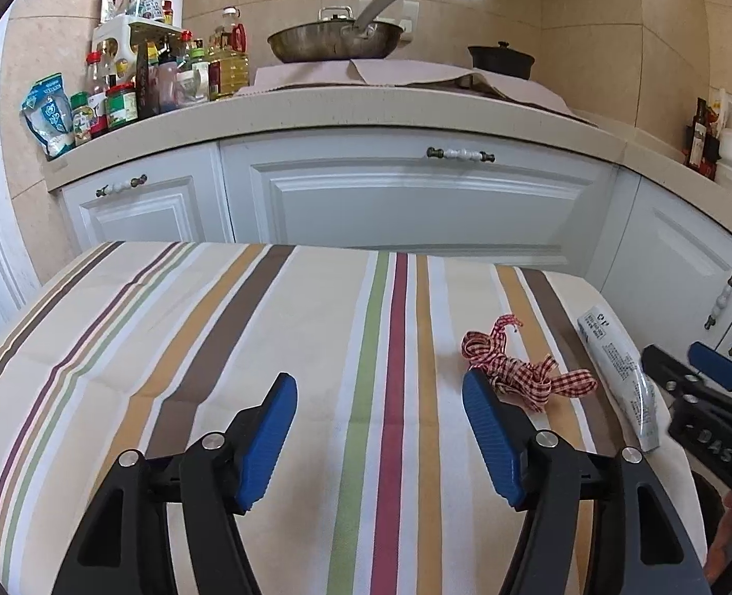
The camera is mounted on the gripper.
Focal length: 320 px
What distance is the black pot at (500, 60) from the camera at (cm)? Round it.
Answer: The depth is 56 cm.
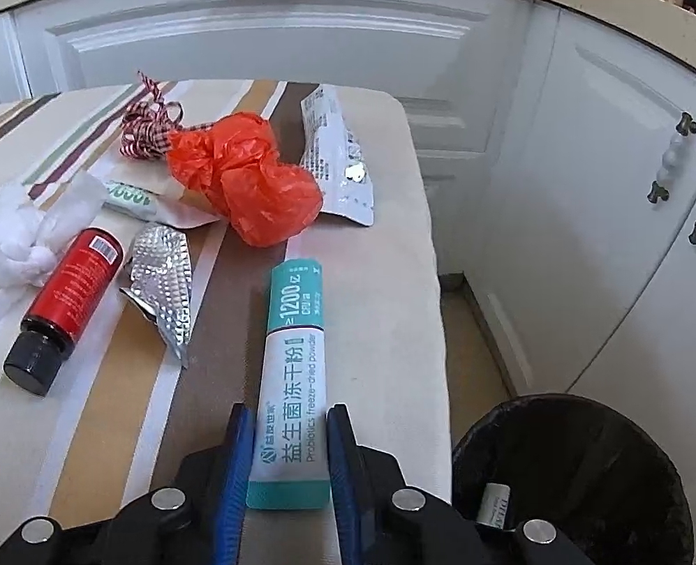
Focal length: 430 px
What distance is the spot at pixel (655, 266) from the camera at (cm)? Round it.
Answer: The depth is 44 cm.
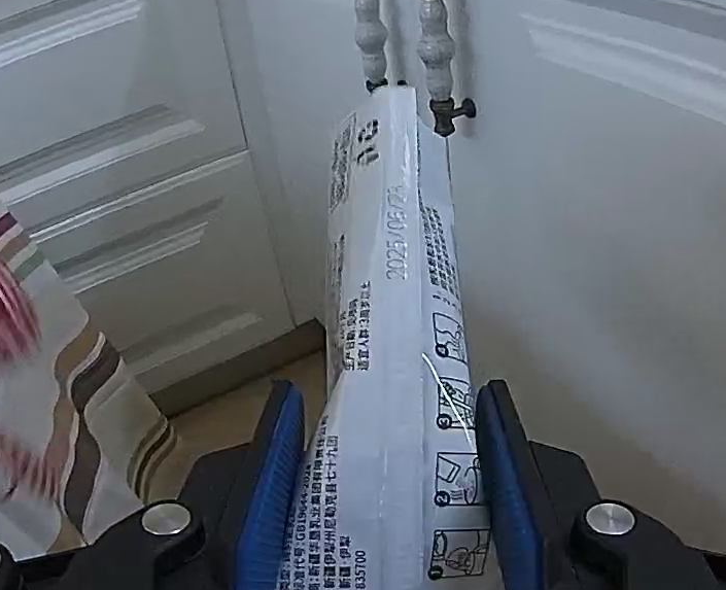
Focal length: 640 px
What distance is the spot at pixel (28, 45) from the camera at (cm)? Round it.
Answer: The depth is 60 cm.
